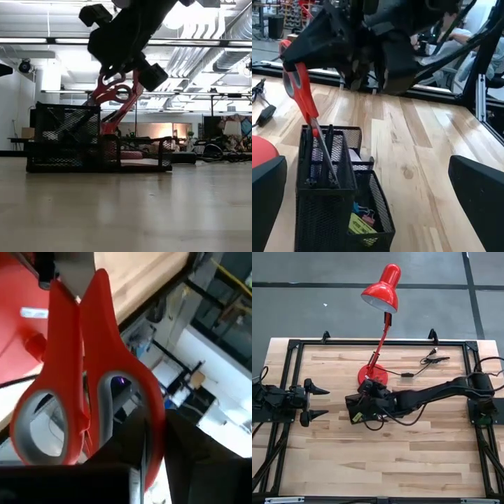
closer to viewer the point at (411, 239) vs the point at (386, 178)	The point at (411, 239).
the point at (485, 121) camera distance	69.9 cm.
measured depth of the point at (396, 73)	24.6 cm.
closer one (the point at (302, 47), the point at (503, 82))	The point at (302, 47).
